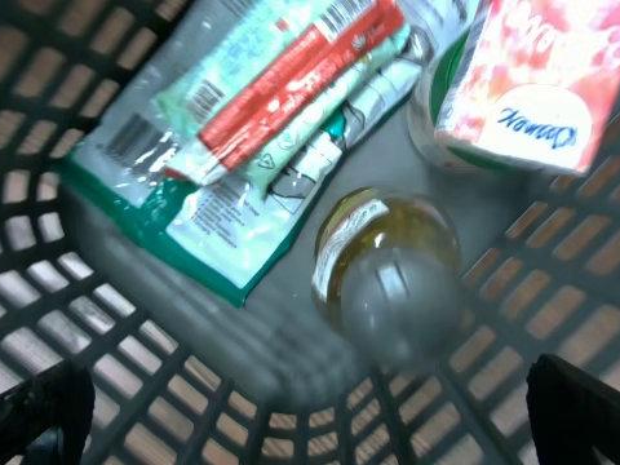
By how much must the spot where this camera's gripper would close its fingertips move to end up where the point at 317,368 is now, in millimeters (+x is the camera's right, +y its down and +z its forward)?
(5, 57, 185)

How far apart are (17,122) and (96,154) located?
4.7 centimetres

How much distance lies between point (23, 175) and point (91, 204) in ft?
0.133

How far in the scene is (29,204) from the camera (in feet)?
0.791

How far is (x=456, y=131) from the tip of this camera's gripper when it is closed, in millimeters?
107

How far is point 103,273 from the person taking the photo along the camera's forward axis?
270mm

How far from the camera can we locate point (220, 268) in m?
0.263

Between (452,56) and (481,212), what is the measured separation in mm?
112

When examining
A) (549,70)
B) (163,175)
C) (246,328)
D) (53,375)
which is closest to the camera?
(53,375)

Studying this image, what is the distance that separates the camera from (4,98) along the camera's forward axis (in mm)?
193

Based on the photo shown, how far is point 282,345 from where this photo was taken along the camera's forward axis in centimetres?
28.0

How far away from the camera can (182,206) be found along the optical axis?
0.256 m

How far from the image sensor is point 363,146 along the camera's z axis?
258 millimetres

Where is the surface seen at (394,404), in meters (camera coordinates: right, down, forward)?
(0.045, 0.091, 0.220)

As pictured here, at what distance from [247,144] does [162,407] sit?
14.5cm

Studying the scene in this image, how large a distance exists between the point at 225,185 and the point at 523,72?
0.564 ft

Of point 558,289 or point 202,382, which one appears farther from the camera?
point 202,382

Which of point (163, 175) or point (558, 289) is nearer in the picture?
point (558, 289)

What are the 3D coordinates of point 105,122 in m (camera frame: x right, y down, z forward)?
(-0.121, -0.065, 0.247)

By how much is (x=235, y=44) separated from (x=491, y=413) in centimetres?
21.1

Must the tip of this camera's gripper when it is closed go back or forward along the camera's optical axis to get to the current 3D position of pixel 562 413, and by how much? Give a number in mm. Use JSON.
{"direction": "back", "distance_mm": 20}

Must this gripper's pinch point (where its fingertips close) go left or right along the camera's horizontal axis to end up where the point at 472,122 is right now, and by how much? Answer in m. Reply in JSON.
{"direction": "right", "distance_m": 0.060}

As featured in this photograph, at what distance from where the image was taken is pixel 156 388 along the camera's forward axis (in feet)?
0.743

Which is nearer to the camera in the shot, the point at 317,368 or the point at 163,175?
the point at 163,175

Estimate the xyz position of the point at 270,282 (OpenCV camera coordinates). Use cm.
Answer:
(-2.6, 3.2, 27.4)

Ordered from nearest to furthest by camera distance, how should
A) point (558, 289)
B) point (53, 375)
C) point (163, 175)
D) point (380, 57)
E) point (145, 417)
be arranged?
point (53, 375) → point (558, 289) → point (145, 417) → point (380, 57) → point (163, 175)

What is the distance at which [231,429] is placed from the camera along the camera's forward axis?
23.8 cm
